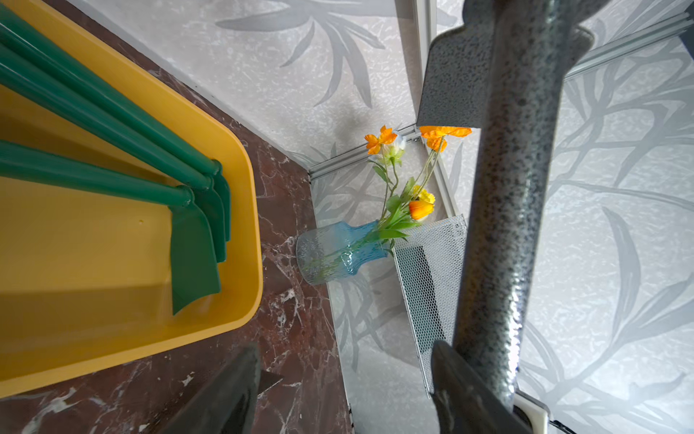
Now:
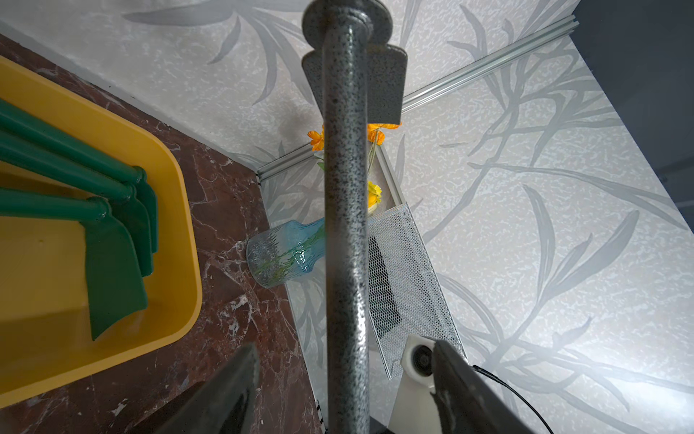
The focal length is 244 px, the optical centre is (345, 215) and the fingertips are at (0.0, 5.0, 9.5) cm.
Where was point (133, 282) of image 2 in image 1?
[209, 266]
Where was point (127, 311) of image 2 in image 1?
[202, 292]
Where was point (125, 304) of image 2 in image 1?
[202, 286]
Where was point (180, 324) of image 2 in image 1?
[244, 311]
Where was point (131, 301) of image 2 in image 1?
[206, 284]
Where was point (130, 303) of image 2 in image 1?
[205, 285]
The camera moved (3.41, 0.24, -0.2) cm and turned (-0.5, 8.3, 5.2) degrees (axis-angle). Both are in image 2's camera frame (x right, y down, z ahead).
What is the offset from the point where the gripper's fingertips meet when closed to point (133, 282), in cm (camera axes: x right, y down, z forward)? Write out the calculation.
Same point in image 1: (209, 266)
Lens distortion: small
Without the rotation = (209, 266) rotated by (0.5, -8.3, -5.2) degrees = (165, 284)
Parallax in x = 165 - 133 = 32 px
Pixels from centre = 165 - 345 = -180 px
Depth = (focal length × move right - pixels from centre × move ahead) / parallax = (244 × 3.41 - (-180) × (-0.2)) / 32 = (832.04 - 36) / 32 = 796.04 / 32 = 24.9 cm
Right of the camera ≈ -21.7 cm
Down from the camera ≈ 6.4 cm
Offset = (right, down, depth) - fingertips = (-21.7, 6.4, 24.9) - (0.0, 5.0, 9.5) = (-21.7, 1.4, 15.4) cm
If I closed now, would that point be between the fingertips? no
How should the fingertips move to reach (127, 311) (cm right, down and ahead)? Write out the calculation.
Same point in image 1: (202, 292)
Lens distortion: small
Without the rotation = (202, 292) rotated by (0.5, -8.3, -5.2) degrees = (159, 313)
Parallax in x = 159 - 127 = 32 px
Pixels from centre = 159 - 345 = -186 px
Depth = (focal length × move right - pixels from centre × move ahead) / parallax = (244 × 3.41 - (-186) × (-0.2)) / 32 = (832.04 - 37.2) / 32 = 794.84 / 32 = 24.8 cm
Right of the camera ≈ -22.3 cm
Down from the camera ≈ 9.1 cm
Offset = (right, down, depth) - fingertips = (-22.3, 9.1, 24.8) - (0.0, 5.0, 9.5) = (-22.3, 4.1, 15.3) cm
If I closed now, would that point be between the fingertips? no
